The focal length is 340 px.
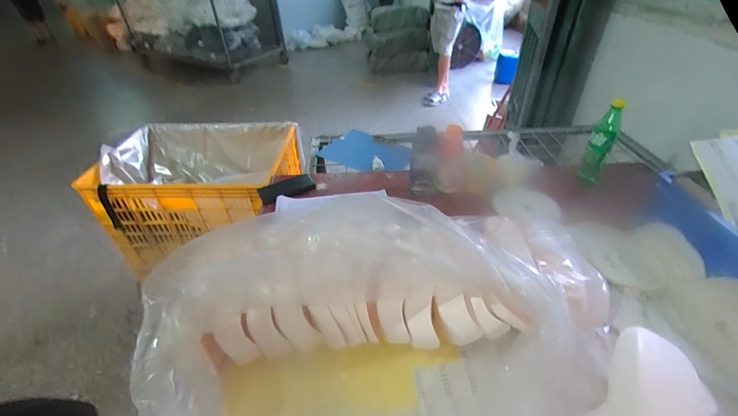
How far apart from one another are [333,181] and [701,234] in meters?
0.89

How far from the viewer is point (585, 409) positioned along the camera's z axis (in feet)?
1.75

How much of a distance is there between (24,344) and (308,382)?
6.661 feet

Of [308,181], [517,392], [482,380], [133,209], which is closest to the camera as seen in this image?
[517,392]

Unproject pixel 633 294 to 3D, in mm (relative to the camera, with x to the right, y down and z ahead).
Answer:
(532, 175, 684)

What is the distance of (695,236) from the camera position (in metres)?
0.67

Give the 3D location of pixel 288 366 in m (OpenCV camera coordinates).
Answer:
(-0.139, 0.275, 0.589)

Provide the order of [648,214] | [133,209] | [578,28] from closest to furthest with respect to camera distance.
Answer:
[648,214] → [133,209] → [578,28]

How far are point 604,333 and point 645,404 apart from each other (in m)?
0.22

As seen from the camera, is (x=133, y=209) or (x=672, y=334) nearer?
(x=672, y=334)

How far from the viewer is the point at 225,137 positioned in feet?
4.99

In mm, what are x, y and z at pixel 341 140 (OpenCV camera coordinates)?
(-105, -259, 1304)

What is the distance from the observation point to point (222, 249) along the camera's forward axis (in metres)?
0.61

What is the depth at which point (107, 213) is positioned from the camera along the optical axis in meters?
1.25

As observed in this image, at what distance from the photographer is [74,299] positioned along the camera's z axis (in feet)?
6.28

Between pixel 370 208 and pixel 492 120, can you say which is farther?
pixel 492 120

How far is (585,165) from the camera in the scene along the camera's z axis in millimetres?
1019

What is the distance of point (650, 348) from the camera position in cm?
46.8

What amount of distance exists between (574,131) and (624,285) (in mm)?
895

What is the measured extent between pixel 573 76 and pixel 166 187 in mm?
1756

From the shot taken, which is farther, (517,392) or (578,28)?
(578,28)

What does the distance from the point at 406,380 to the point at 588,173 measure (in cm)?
84.9

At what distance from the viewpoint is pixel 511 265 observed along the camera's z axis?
56.4 cm
